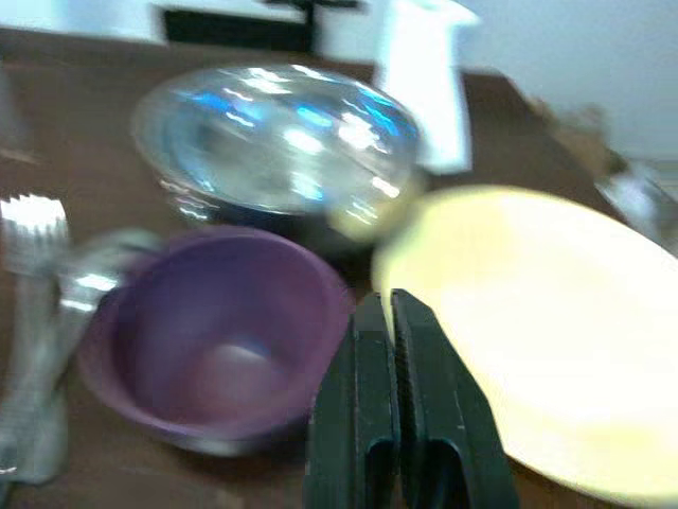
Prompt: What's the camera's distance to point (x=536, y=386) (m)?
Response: 0.224 meters

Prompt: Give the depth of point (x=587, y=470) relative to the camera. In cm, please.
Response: 18.3 centimeters

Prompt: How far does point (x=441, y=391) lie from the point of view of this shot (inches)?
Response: 2.8 inches

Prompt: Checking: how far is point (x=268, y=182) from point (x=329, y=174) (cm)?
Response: 4.1 centimeters

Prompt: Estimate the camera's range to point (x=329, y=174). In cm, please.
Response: 28.9 centimeters

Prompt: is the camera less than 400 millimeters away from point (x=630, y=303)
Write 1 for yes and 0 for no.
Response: 1

